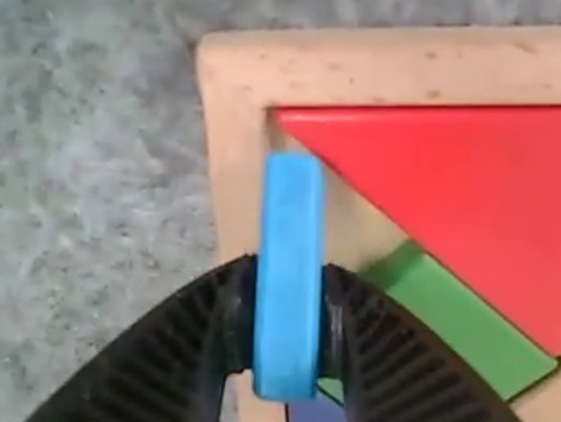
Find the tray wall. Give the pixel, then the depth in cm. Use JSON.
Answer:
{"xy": [225, 155], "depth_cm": 12.6}

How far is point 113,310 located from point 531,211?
8.4 centimetres

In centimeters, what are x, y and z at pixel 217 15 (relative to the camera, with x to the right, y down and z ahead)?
(-1.0, -3.2, 11.9)

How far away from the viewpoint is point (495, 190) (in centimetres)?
12.5

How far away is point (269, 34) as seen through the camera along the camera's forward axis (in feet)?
0.39

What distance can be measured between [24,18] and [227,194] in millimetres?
45

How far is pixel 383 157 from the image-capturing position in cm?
12.3

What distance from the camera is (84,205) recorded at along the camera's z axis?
0.14 m

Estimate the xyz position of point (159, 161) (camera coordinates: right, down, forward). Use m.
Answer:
(-0.022, -0.009, 0.134)

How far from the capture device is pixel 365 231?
131 mm

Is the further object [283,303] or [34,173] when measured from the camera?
[34,173]

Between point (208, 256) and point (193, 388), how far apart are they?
4.7 centimetres

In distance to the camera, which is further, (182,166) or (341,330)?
(182,166)

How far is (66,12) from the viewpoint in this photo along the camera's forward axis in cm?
12.0

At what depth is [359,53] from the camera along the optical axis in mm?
114

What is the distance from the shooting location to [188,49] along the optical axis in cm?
12.2

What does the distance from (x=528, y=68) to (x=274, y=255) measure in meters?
0.05
